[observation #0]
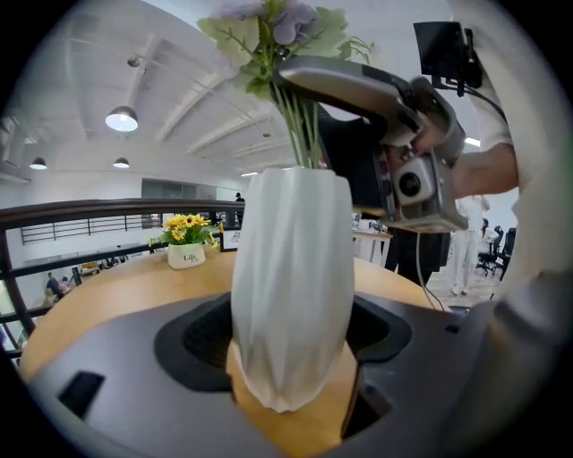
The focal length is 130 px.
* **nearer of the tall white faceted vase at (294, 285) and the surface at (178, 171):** the tall white faceted vase at (294, 285)
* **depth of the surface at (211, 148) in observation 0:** 4.0 metres
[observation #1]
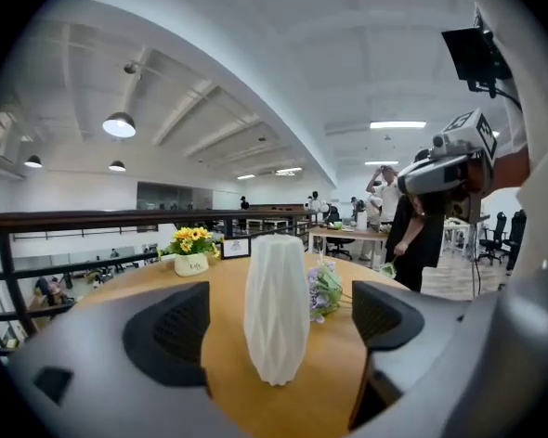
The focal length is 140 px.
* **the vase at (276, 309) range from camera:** 0.1 metres
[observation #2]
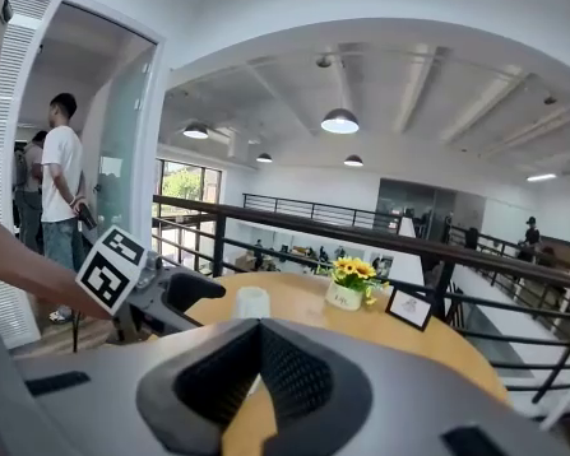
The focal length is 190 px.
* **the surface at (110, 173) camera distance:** 1.2 metres
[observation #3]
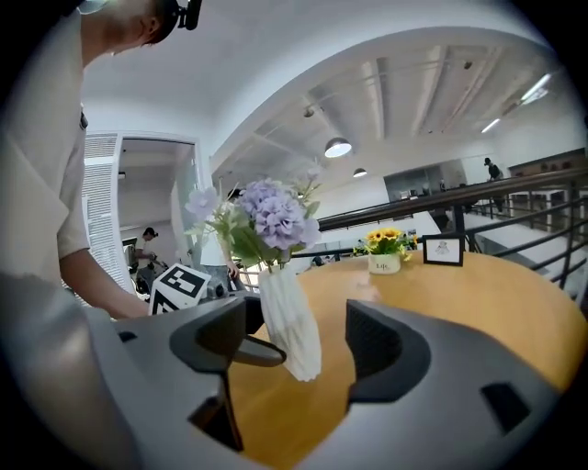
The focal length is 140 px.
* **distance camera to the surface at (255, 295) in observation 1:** 0.1 metres
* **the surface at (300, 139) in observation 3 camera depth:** 3.5 metres
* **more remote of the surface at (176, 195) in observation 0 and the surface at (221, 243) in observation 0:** the surface at (176, 195) in observation 0
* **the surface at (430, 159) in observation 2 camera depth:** 4.4 metres
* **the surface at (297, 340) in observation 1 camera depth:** 0.1 metres
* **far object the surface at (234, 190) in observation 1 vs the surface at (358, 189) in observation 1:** the surface at (234, 190) in observation 1
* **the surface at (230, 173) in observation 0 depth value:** 5.6 metres
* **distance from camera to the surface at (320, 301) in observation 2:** 0.6 metres
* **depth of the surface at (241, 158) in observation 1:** 5.1 metres
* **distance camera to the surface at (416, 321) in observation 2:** 0.5 metres
